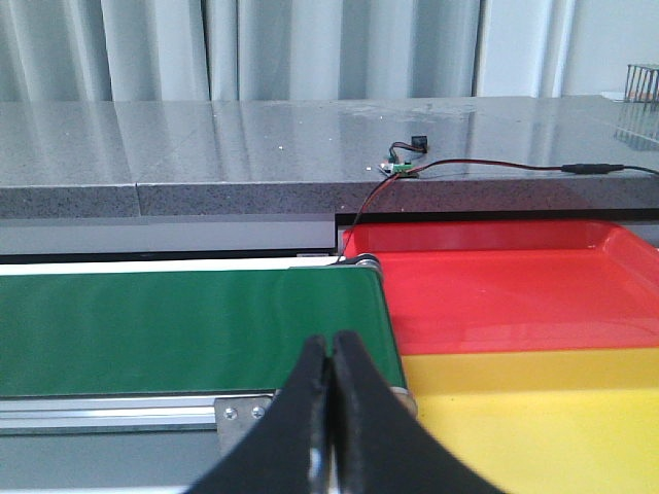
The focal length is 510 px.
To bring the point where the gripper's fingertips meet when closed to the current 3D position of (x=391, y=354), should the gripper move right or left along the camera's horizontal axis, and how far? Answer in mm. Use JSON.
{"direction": "right", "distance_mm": 39}

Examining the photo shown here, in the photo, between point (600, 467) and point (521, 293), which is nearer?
point (600, 467)

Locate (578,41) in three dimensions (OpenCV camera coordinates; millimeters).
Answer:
(537, -412, 1090)

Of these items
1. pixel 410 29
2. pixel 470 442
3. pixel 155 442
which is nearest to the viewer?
pixel 155 442

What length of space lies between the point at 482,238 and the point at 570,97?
2.215 feet

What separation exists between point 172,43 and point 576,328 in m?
0.934

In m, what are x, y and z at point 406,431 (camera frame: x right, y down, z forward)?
(0.012, 0.029, 0.074)

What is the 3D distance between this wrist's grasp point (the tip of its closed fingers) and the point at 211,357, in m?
0.223

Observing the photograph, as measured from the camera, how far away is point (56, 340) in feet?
1.116

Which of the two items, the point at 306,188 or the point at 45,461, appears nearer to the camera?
the point at 45,461

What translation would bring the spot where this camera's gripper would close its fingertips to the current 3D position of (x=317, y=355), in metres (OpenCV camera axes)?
(-0.005, -0.008, -0.017)

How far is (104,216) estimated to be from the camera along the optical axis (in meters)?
0.579

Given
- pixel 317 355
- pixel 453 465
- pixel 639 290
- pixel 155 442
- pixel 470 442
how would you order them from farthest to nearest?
pixel 639 290, pixel 470 442, pixel 155 442, pixel 317 355, pixel 453 465

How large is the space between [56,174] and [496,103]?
82.1cm

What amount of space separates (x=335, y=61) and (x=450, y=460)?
1.170 meters

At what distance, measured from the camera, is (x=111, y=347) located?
1.091 feet

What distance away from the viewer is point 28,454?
0.308 m

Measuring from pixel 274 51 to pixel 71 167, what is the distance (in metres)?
0.648

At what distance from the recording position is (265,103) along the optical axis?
3.456 ft

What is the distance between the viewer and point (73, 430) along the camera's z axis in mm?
297

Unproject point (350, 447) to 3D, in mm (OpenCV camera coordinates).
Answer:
(4, 30, 73)

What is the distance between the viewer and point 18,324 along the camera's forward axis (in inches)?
14.06

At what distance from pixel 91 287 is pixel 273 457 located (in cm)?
37.7

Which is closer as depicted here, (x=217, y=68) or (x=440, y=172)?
(x=440, y=172)

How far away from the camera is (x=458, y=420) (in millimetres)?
361

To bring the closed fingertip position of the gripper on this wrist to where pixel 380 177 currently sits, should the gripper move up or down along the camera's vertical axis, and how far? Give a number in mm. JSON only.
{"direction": "up", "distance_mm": 98}

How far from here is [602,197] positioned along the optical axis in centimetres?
57.5
